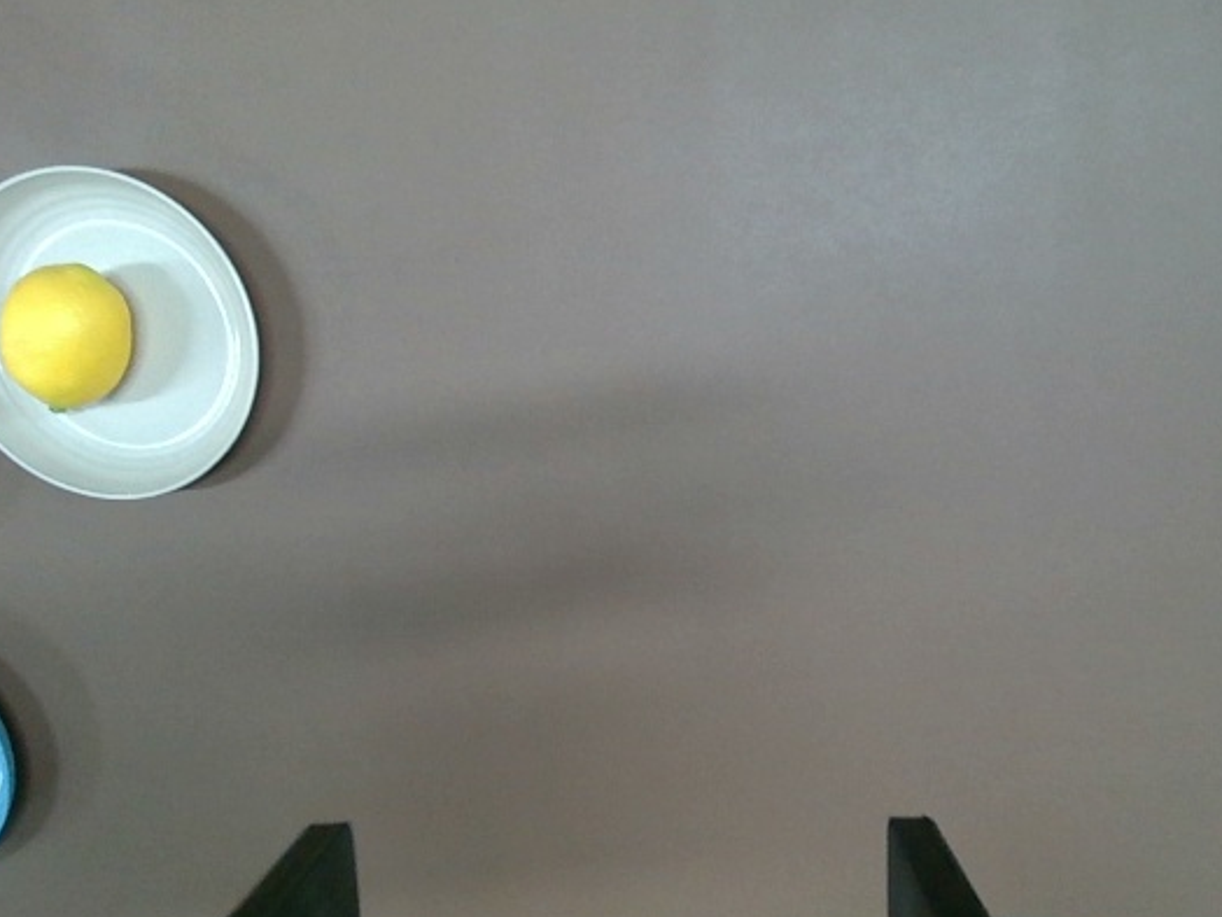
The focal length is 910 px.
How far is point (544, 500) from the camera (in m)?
0.573
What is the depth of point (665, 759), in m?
0.610
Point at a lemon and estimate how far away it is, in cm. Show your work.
Pixel: (64, 318)
Edges: (65, 264), (65, 409)
Size in the image = 409 − 264 = 145 px
Actual size ≈ 8.3 cm
Distance = focal length × actual size ÷ size in the image = 910 × 8.3 ÷ 145 = 52.1 cm
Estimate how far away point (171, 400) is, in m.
0.560
